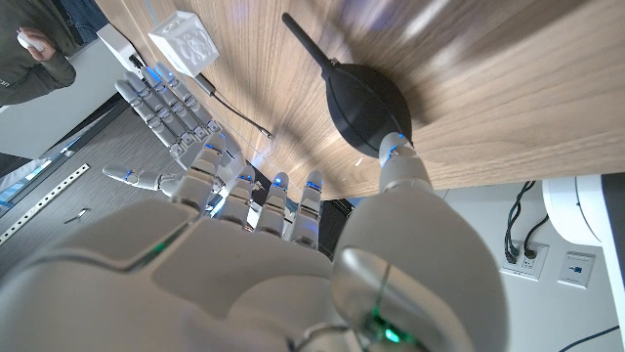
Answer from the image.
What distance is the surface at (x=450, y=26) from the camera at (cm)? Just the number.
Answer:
12.3
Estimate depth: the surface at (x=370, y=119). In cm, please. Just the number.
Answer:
16.0
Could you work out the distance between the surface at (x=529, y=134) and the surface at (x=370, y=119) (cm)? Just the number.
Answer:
10.1
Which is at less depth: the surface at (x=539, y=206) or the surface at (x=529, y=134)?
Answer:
surface at (x=529, y=134)
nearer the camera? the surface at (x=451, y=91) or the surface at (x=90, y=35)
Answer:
surface at (x=451, y=91)
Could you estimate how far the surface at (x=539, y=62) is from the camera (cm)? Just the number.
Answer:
11.1
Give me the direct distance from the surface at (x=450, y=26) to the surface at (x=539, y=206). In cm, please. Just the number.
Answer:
125.2
